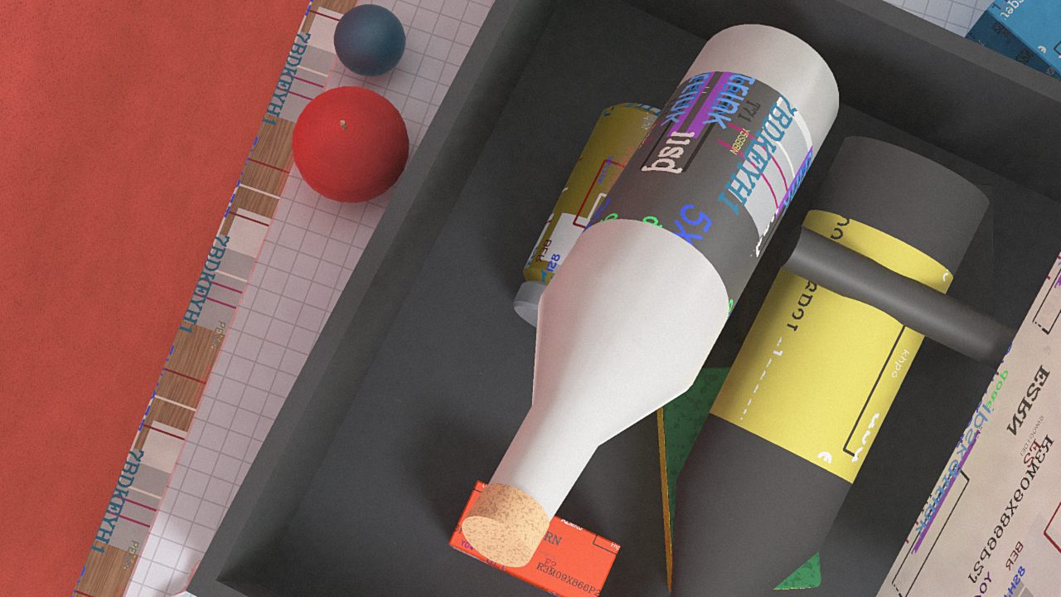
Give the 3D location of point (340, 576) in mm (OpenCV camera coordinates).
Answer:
(-101, 147, 813)

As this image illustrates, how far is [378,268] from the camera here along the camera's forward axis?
28.58 inches

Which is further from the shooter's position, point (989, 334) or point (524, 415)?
point (524, 415)

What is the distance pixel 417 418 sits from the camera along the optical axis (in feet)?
2.72

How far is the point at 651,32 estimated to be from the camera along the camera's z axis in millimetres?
874

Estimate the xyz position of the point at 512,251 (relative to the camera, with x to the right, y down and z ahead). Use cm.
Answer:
(-1.0, -2.6, 84.8)

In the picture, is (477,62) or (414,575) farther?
(414,575)

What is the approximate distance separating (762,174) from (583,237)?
0.295ft

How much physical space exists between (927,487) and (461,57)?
1.149 feet

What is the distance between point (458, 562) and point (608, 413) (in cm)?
21.9

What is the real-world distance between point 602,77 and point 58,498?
0.72 meters

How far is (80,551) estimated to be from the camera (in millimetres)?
1463

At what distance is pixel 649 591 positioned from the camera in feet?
2.66

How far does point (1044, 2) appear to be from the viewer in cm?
81.3

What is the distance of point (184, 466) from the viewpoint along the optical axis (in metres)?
0.83

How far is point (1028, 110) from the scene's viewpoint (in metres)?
0.77

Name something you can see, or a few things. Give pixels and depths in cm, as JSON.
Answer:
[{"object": "ball", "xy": [370, 40], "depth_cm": 83.4}]

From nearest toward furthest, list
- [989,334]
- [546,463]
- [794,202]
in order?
1. [546,463]
2. [989,334]
3. [794,202]
